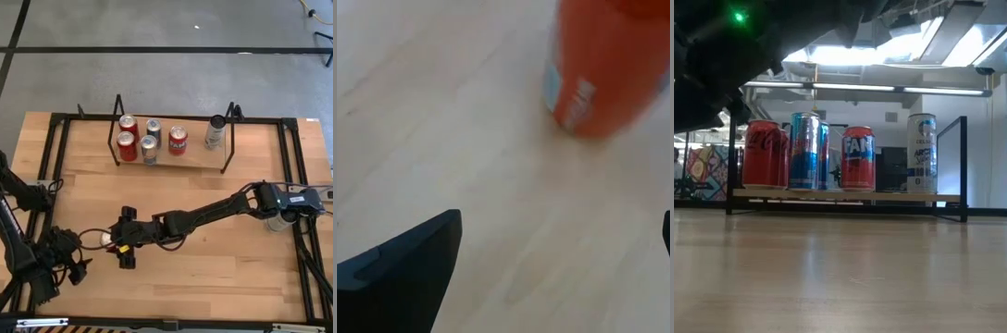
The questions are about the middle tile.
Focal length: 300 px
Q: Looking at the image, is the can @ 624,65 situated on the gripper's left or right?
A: Right.
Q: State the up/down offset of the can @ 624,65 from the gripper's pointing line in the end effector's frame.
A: Up 54 millimetres.
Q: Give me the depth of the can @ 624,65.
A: 109 millimetres.
